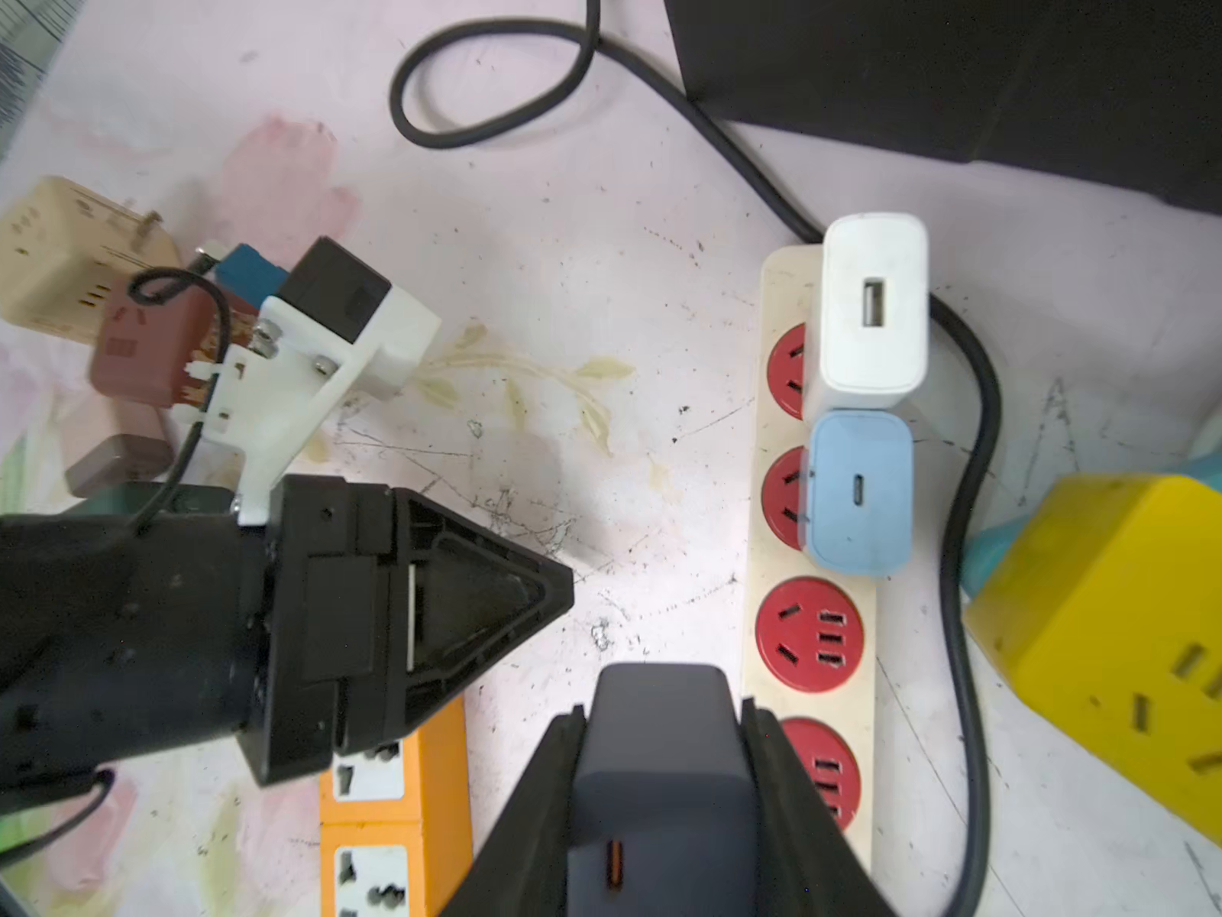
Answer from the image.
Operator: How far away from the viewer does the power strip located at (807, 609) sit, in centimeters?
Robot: 18.2 centimeters.
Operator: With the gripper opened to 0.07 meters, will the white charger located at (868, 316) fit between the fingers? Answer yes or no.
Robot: Yes.
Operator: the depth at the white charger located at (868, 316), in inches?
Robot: 5.4 inches.
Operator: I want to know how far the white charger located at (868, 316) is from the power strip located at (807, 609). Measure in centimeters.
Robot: 9.7 centimeters.
